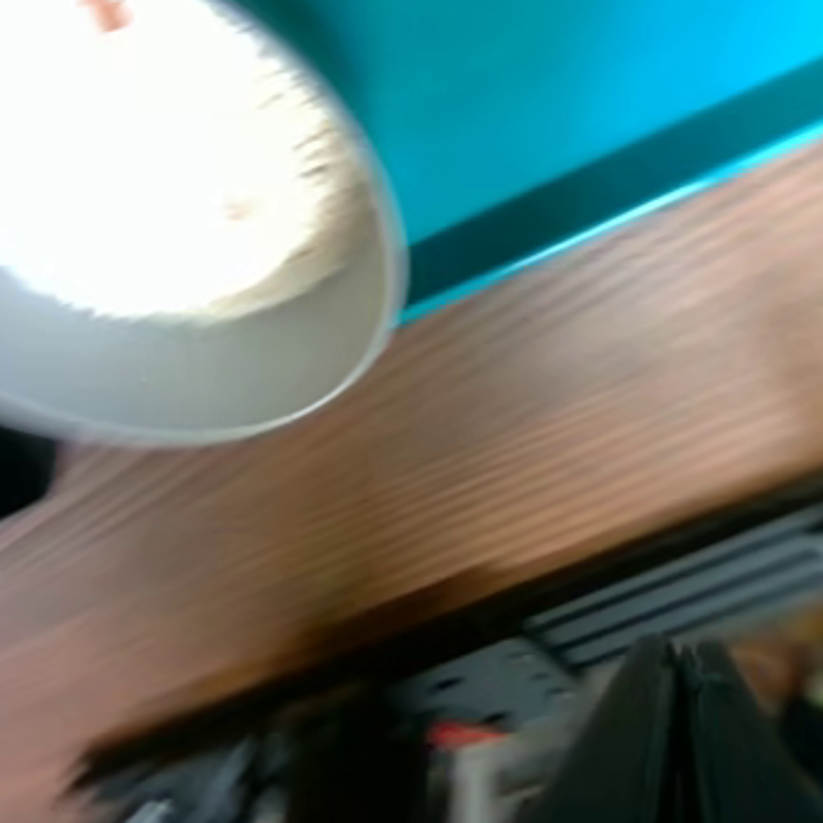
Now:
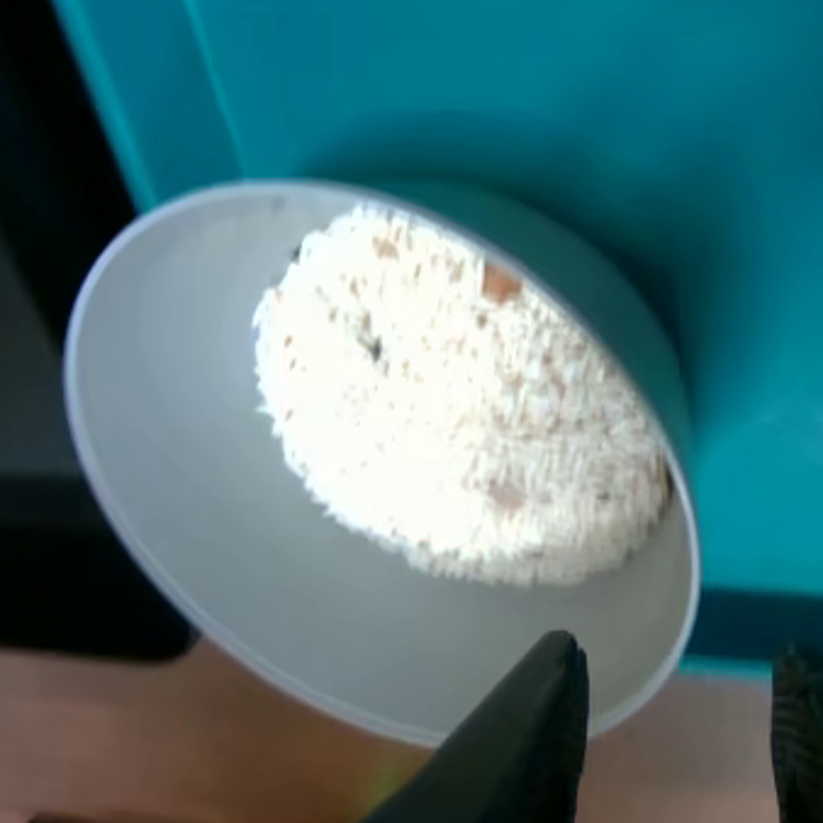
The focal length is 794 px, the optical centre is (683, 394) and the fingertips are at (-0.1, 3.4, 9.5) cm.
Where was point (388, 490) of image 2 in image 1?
[141, 267]
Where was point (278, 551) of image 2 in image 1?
[77, 359]
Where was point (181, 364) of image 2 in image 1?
out of view
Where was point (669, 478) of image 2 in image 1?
[356, 128]
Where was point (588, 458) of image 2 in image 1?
[286, 142]
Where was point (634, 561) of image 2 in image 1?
[374, 218]
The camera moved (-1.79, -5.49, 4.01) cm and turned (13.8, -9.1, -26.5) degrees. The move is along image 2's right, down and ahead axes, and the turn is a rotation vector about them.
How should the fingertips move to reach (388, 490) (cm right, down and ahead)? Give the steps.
Match in image 1: (141, 267)
Lens distortion: small
Corrected for the turn = (141, 267) rotated by (-13.8, 9.1, 26.5) degrees = (379, 281)
Shift in y = 281 - 490 = -209 px
Pixels from centre = 281 - 394 = -113 px
Depth = (focal length * move down - pixels from centre * move ahead) / shift = (794 * (-5.49) - (-113) * 4.01) / (-209) = (-4359.06 - (-453.13)) / (-209) = -3905.93 / (-209) = 18.7 cm
Right of the camera = (x - centre x) * depth / focal length = (388 - 683) * 18.7 / 794 = -6.9 cm
Down from the camera = (y - centre y) * depth / focal length = (490 - 394) * 18.7 / 794 = 2.3 cm
From the fingertips = (right, down, depth) - fingertips = (-6.9, 2.3, 18.7) - (-0.1, 3.4, 9.5) = (-6.8, -1.1, 9.2) cm
Would closing now pinch that exact spot? no
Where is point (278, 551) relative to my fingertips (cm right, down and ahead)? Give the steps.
Match in image 1: (77, 359)
Lens distortion: small
Corrected for the turn = (77, 359) rotated by (-13.8, 9.1, 26.5) degrees = (290, 327)
Shift in y = 327 - 551 = -224 px
Pixels from centre = 327 - 394 = -67 px
Depth = (focal length * move down - pixels from centre * move ahead) / shift = (794 * (-5.49) - (-67) * 4.01) / (-224) = (-4359.06 - (-268.67)) / (-224) = -4090.39 / (-224) = 18.3 cm
Right of the camera = (x - centre x) * depth / focal length = (278 - 683) * 18.3 / 794 = -9.3 cm
Down from the camera = (y - centre y) * depth / focal length = (551 - 394) * 18.3 / 794 = 3.6 cm
From the fingertips = (right, down, depth) - fingertips = (-9.3, 3.6, 18.3) - (-0.1, 3.4, 9.5) = (-9.2, 0.2, 8.8) cm
Would closing now pinch that exact spot? no
